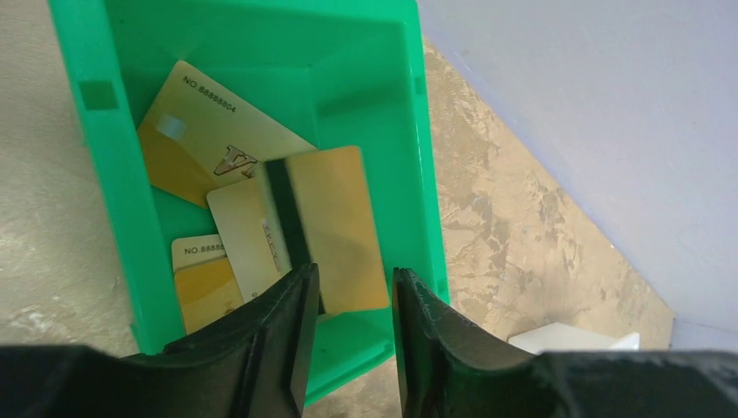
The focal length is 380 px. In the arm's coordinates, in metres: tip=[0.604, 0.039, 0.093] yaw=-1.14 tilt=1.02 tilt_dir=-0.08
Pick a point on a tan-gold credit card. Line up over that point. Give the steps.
Tan-gold credit card: pixel (208, 135)
Where the gripper would land: (277, 255)
Error right in the image ≈ -0.041 m
Error up in the image ≈ 0.057 m
Image right, in the arm's axes = (cos(yaw), sin(yaw)) = (cos(-1.14), sin(-1.14)) = (0.418, -0.909)
Image up, in the arm's axes = (-sin(yaw), cos(yaw)) = (0.909, 0.418)
Move = error right · image right + error up · image up = -0.041 · (0.418, -0.909) + 0.057 · (0.909, 0.418) = (0.035, 0.061) m
Target = tip + move = (0.604, 0.039) + (0.035, 0.061) = (0.639, 0.100) m
Distance to move = √(0.035² + 0.061²) = 0.070 m
Lined up already (within 0.02 m)? 0.070 ≥ 0.02, so no
